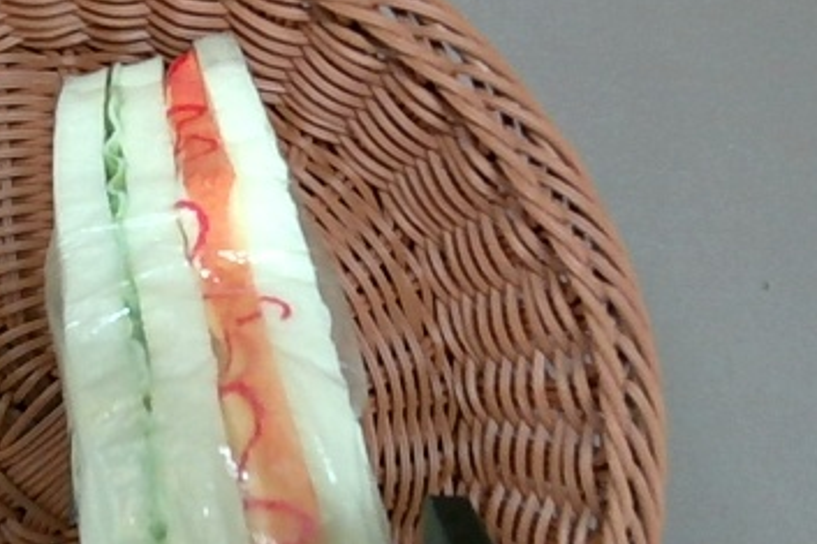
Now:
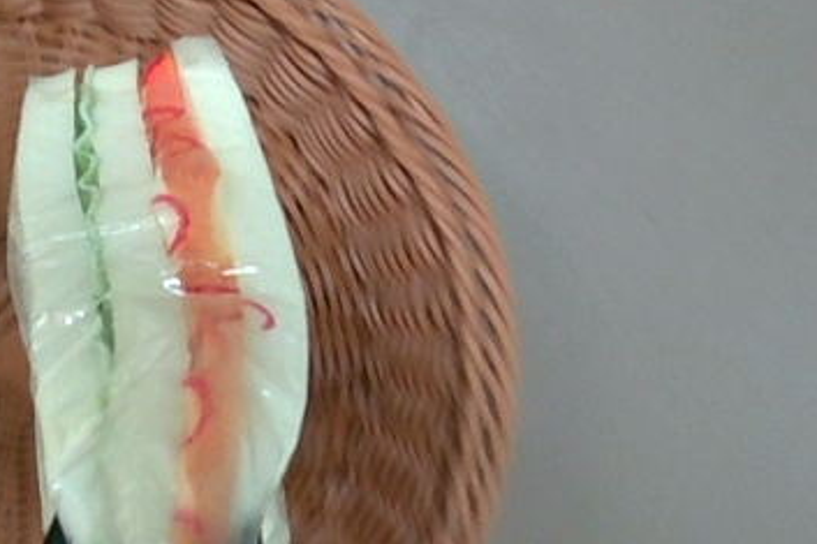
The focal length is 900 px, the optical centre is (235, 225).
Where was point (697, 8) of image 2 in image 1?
[811, 50]
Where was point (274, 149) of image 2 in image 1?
[355, 204]
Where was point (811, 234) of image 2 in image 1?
out of view
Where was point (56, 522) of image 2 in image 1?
on the gripper
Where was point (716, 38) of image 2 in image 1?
out of view
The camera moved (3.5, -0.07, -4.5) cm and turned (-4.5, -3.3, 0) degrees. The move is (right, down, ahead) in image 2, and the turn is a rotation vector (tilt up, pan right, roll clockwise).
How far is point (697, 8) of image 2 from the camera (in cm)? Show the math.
In image 1: (811, 50)
Lens distortion: small
Corrected for the turn = (811, 50) rotated by (4.5, 3.3, 0) degrees = (899, -33)
Disparity in x = 899 - 697 = 202 px
Pixels from centre = 899 - 235 = 664 px
Depth = (focal length * move right - pixels from centre * move ahead) / disparity = (900 * 3.5 - 664 * (-4.5)) / 202 = (3150 - (-2988)) / 202 = 6138 / 202 = 30.4 cm
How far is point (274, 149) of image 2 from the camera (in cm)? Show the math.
In image 1: (355, 204)
Lens distortion: small
Corrected for the turn = (355, 204) rotated by (4.5, 3.3, 0) degrees = (409, 132)
Disparity in x = 409 - 274 = 135 px
Pixels from centre = 409 - 235 = 174 px
Depth = (focal length * move right - pixels from centre * move ahead) / disparity = (900 * 3.5 - 174 * (-4.5)) / 135 = (3150 - (-783)) / 135 = 3933 / 135 = 29.1 cm
